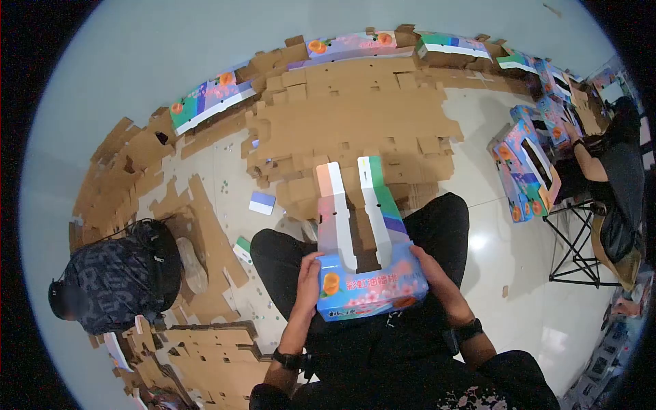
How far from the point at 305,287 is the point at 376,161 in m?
0.490

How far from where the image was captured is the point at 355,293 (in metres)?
0.432

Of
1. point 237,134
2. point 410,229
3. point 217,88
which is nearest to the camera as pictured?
point 410,229

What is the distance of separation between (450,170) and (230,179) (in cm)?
98.2

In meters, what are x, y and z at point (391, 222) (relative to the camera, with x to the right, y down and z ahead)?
(0.146, 0.015, 0.584)

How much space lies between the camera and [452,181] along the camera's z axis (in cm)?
77.0

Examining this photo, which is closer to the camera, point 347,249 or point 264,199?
point 347,249

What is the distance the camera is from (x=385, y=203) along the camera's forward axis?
646 mm

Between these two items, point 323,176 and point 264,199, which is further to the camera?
point 264,199

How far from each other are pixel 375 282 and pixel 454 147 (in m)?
0.737

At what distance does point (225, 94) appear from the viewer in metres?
0.719

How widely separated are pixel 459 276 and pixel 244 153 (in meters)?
0.991

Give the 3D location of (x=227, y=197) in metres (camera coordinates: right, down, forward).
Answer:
(-0.517, -0.091, 0.864)

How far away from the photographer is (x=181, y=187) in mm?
878

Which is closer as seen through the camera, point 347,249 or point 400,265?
point 400,265

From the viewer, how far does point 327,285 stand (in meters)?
0.452

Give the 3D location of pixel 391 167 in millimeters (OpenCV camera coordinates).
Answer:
(187, -181, 735)

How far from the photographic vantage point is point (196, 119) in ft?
2.442

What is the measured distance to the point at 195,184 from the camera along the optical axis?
2.888 feet

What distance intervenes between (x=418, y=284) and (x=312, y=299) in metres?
0.234

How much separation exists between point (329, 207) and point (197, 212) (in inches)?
27.03

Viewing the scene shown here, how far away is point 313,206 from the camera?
719mm

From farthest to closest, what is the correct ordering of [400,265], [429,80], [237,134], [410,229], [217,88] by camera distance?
[237,134]
[429,80]
[217,88]
[410,229]
[400,265]
